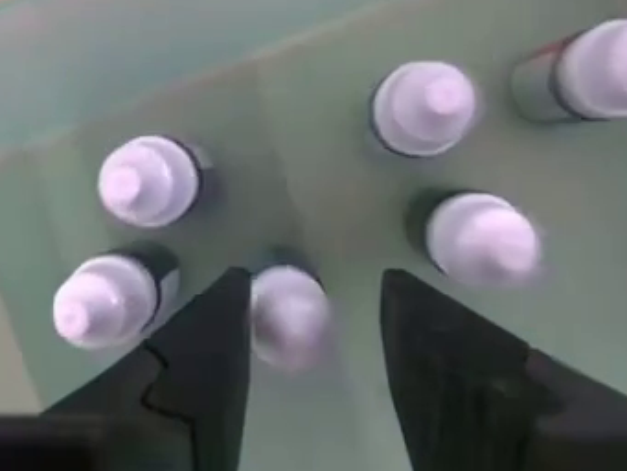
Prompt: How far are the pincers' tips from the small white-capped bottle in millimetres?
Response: About 5mm from the small white-capped bottle.

